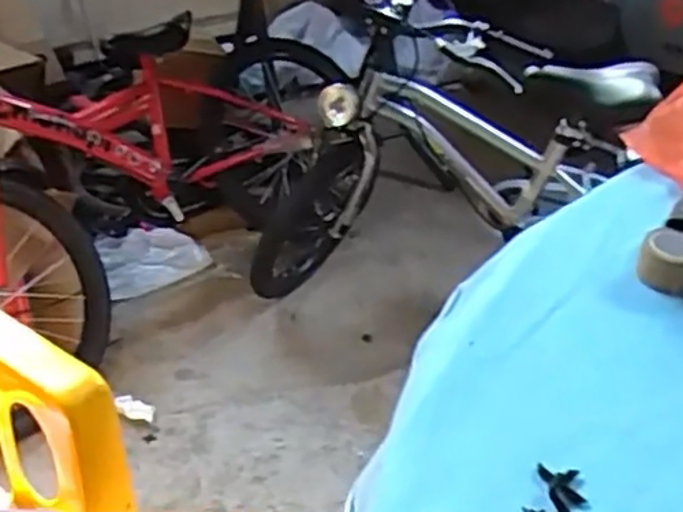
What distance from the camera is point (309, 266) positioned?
1.968 meters

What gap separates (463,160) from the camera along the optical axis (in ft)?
5.442

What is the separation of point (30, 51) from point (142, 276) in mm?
788

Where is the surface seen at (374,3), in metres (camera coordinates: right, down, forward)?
(0.059, -0.448, 1.458)

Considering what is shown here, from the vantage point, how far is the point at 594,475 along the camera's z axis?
0.416 meters

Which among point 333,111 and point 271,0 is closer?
point 333,111

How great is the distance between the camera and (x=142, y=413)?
1571mm

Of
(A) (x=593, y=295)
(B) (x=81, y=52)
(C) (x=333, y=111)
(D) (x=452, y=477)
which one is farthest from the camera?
(B) (x=81, y=52)

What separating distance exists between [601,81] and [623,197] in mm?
944

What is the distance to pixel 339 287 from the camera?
1.921 metres

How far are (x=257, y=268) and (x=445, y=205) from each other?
758 mm

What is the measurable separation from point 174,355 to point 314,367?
30.8 cm

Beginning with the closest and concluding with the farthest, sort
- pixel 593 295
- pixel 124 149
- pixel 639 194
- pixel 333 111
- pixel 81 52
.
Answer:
pixel 593 295
pixel 639 194
pixel 333 111
pixel 124 149
pixel 81 52

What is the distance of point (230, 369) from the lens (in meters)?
1.694

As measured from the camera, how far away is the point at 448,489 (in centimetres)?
40.5

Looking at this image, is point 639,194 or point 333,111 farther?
point 333,111

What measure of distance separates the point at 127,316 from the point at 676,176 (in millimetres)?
1453

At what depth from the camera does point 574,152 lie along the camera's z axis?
1577 millimetres

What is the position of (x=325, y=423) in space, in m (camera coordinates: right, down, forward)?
(-0.030, 0.318, 1.557)

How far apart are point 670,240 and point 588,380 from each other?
12.2 centimetres

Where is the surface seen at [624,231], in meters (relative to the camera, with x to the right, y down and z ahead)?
(0.197, -0.017, 0.587)

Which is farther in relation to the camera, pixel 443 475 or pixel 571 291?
pixel 571 291

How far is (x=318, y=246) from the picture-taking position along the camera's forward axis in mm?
1964
